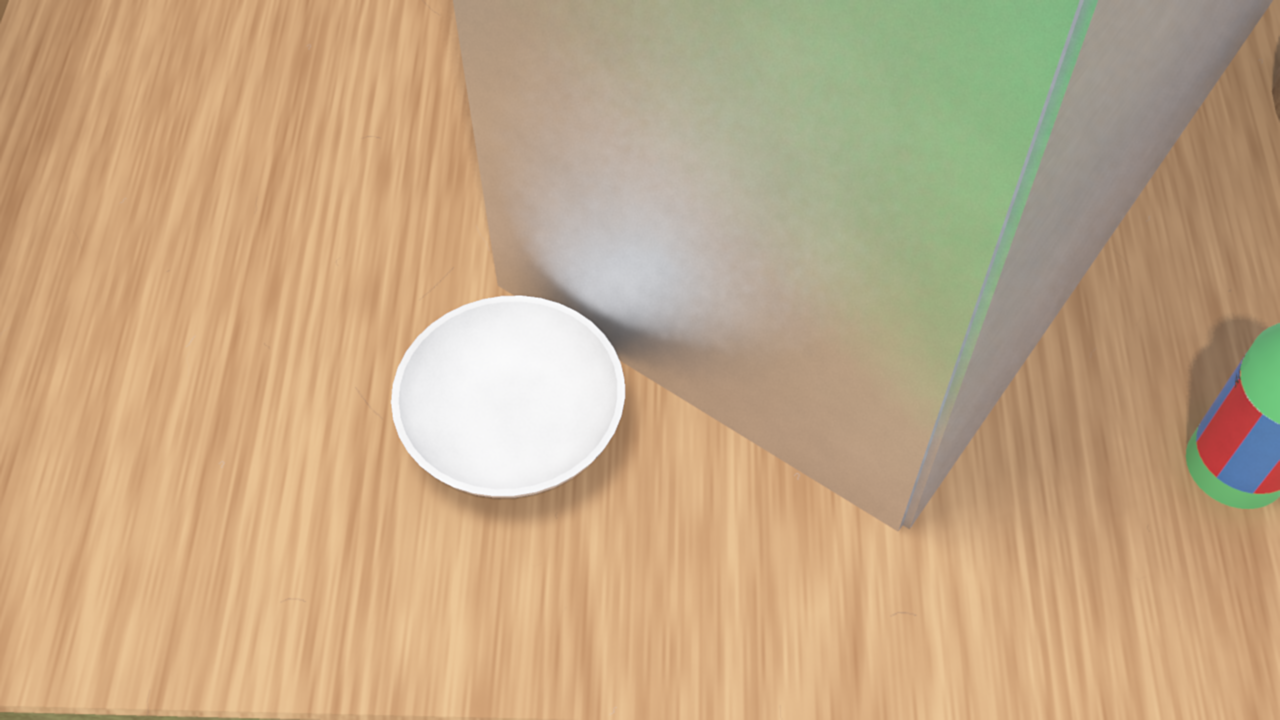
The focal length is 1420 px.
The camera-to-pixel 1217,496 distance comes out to 62.9 cm.
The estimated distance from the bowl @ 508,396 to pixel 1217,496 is 32.2 cm.
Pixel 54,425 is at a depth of 65.6 cm.
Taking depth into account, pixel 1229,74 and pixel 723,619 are 42.2 cm apart.
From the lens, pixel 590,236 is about 60.4 cm away.
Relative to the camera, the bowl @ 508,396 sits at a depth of 65.8 cm.
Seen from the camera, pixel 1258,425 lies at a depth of 58.0 cm.
